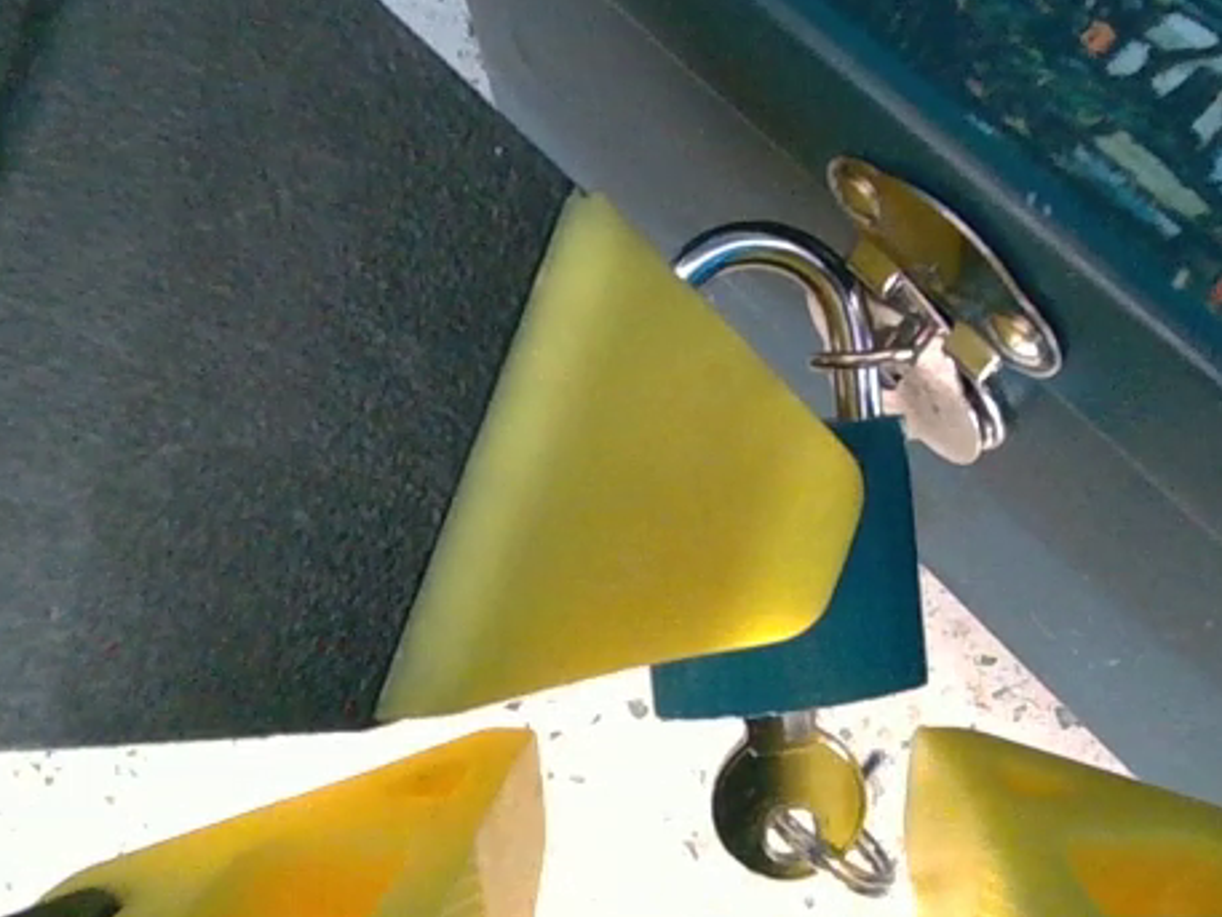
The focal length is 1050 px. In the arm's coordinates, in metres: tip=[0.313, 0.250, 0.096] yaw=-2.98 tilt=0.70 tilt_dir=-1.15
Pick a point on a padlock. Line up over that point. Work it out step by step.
Padlock: pixel (859, 653)
Going straight down, the gripper lands at: (726, 776)
Gap right in the picture ≈ 0.013 m
Gap up in the picture ≈ 0.011 m
Picture right, in the arm's axes = (cos(yaw), sin(yaw)) = (cos(-2.98), sin(-2.98)) = (-0.987, -0.161)
Picture up, in the arm's axes = (-sin(yaw), cos(yaw)) = (0.161, -0.987)
Move = gap right × picture right + gap up × picture up = 0.013 × (-0.987, -0.161) + 0.011 × (0.161, -0.987) = (-0.011, -0.013) m
New position = tip + move = (0.313, 0.250) + (-0.011, -0.013) = (0.302, 0.237) m
Length of the move = √((-0.011)² + (-0.013)²) = 0.017 m
Lined up before the move (within 0.02 m)? 0.017 < 0.02, so yes
